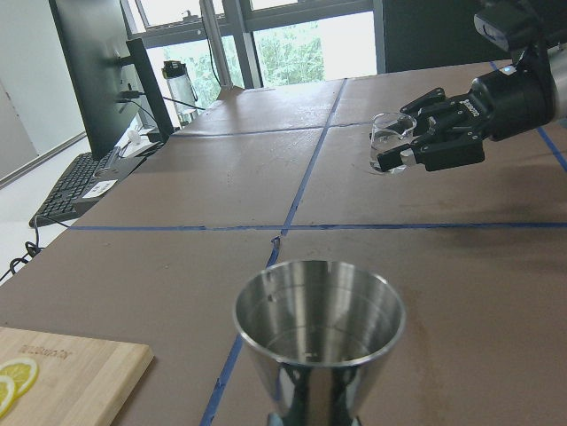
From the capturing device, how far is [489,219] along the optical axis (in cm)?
53.0

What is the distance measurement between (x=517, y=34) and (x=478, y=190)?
26.1 cm

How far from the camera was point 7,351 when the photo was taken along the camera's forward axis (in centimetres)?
45.2

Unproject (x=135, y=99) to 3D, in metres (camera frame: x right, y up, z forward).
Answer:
(-0.413, 0.321, 1.144)

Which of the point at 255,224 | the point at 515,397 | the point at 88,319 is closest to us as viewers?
the point at 515,397

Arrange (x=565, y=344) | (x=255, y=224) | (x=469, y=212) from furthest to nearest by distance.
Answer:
(x=255, y=224) → (x=469, y=212) → (x=565, y=344)

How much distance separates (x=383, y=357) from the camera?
0.660 ft

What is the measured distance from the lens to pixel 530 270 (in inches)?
17.40

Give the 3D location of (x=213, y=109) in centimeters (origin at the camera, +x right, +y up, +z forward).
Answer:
(-20.8, 31.1, 121.2)

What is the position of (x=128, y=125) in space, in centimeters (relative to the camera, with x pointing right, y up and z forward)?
(-40.6, 23.4, 107.5)

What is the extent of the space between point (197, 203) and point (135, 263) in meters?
0.164

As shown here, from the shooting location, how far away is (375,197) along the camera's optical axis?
62.7cm

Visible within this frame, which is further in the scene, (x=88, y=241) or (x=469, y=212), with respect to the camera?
(x=88, y=241)

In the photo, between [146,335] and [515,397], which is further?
[146,335]

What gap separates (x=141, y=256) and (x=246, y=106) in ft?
2.241

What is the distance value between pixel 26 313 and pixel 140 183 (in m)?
0.359

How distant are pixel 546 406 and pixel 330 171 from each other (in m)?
0.482

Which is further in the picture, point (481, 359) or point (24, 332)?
point (24, 332)

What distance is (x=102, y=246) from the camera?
647 mm

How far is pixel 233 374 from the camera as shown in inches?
15.59

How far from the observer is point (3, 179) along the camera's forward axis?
1293mm

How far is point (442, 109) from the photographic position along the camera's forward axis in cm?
43.8

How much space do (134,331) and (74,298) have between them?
0.130 metres
